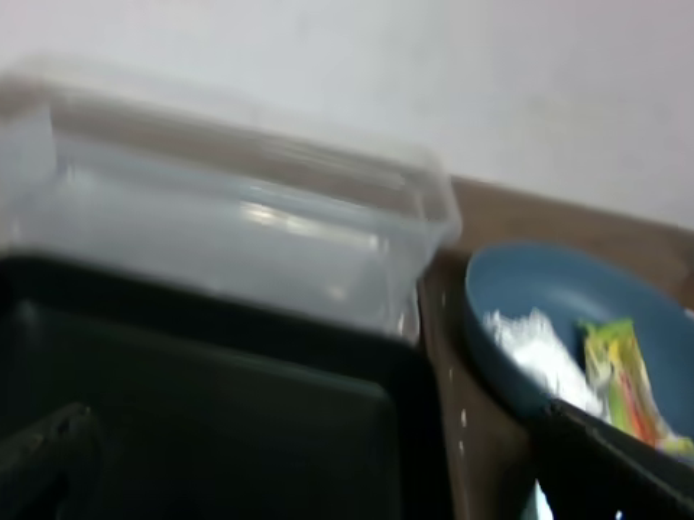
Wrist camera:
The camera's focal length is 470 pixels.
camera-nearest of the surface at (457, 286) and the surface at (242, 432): The surface at (242, 432)
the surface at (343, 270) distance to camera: 35.9 centimeters
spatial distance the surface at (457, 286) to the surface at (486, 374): 11.2 centimeters
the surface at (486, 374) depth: 32.5 centimeters
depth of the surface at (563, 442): 8.8 centimeters
